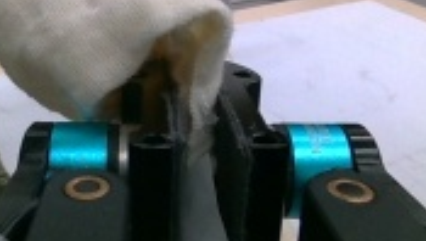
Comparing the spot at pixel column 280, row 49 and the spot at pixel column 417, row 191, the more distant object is the spot at pixel column 280, row 49.
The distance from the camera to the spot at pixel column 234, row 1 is two thousand four hundred thirty-nine millimetres.
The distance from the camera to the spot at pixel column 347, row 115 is four hundred ninety-one millimetres.
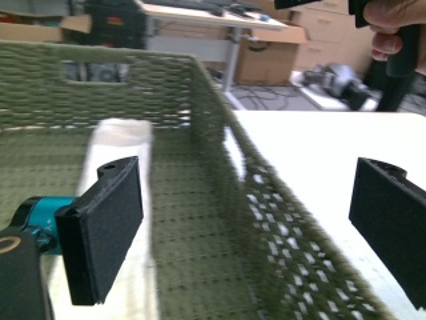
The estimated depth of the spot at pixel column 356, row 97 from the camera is two thousand three hundred seventy-seven millimetres.
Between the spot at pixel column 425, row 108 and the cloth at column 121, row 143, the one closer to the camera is the cloth at column 121, row 143.
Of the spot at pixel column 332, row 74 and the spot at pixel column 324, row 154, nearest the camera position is the spot at pixel column 324, row 154.
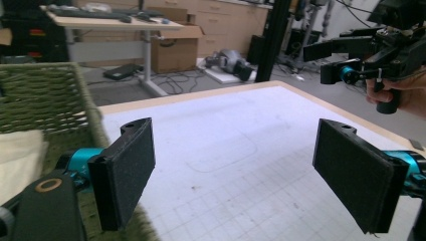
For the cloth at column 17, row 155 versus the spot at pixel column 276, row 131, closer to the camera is the cloth at column 17, row 155.
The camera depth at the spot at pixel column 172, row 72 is two thousand five hundred eighty-three millimetres.
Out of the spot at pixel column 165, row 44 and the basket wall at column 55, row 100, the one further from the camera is the spot at pixel column 165, row 44.
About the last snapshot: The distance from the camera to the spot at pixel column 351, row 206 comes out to seventy-eight millimetres.
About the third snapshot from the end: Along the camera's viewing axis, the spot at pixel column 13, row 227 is sixty-nine millimetres out.
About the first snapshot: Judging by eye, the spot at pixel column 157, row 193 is eighty-four millimetres from the camera.
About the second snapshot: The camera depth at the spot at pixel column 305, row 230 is one hundred eighty-one millimetres.
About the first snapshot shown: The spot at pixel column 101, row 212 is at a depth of sixty-six millimetres.
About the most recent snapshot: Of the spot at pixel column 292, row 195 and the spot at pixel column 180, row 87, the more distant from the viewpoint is the spot at pixel column 180, row 87.
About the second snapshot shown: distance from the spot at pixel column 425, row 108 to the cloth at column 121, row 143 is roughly three thousand four hundred twenty-eight millimetres
